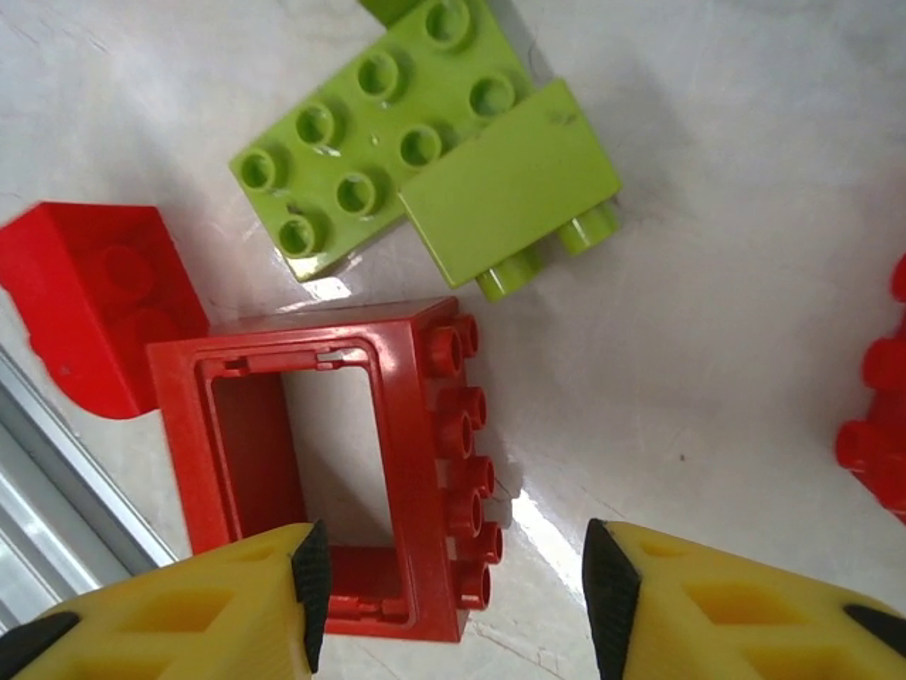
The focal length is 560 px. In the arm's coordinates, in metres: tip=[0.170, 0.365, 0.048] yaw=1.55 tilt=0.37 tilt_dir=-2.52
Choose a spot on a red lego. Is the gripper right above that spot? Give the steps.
Red lego: at (92, 275)
Where the gripper would land: (471, 512)
Gap right in the picture ~ -0.079 m
Gap up in the picture ~ 0.045 m
Picture right, in the arm's axes = (cos(yaw), sin(yaw)) = (cos(1.55), sin(1.55)) = (0.021, 1.000)
Picture up, in the arm's axes = (-sin(yaw), cos(yaw)) = (-1.000, 0.021)
Move = gap right * picture right + gap up * picture up = -0.079 * (0.021, 1.000) + 0.045 * (-1.000, 0.021) = (-0.047, -0.078) m
New position = tip + move = (0.170, 0.365) + (-0.047, -0.078) = (0.123, 0.287) m
Distance to move = sqrt((-0.047)**2 + (-0.078)**2) = 0.091 m
Lined up (within 0.02 m)? 0.091 >= 0.02, so no
